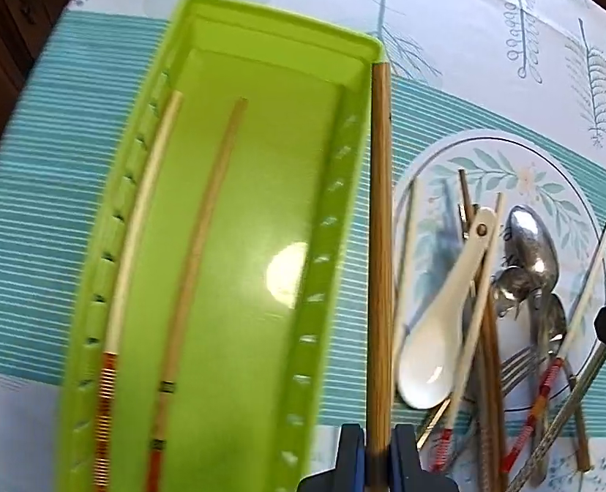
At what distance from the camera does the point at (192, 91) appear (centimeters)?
25.3
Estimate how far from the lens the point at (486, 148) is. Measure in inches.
11.7
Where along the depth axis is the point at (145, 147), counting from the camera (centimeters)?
22.7
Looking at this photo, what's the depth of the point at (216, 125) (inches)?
9.9
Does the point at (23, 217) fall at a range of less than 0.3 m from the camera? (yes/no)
Yes
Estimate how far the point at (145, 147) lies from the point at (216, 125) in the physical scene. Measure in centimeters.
4.5
